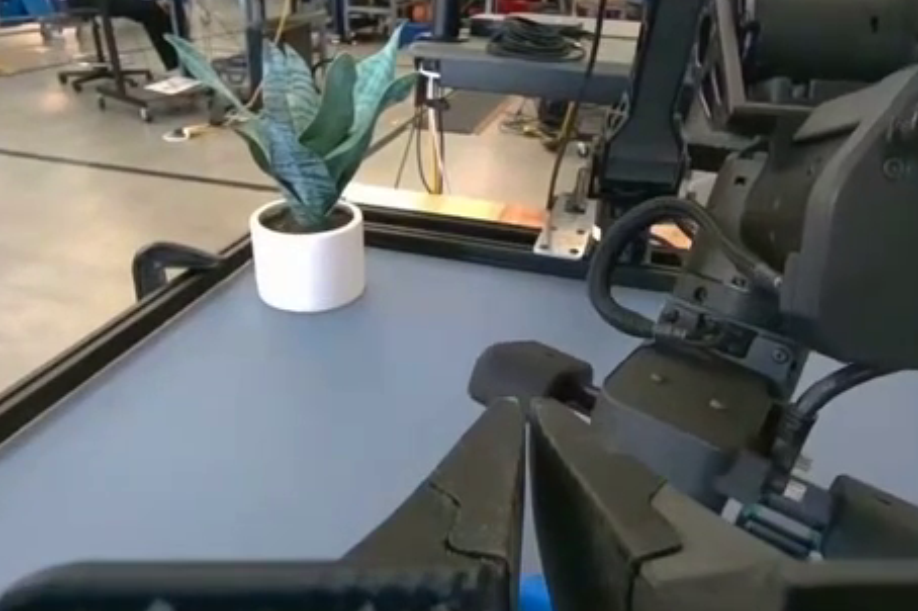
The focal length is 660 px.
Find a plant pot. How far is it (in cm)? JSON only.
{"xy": [310, 266], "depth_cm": 57.3}
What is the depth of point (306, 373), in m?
0.513
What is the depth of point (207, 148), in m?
3.923
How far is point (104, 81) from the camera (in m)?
4.801
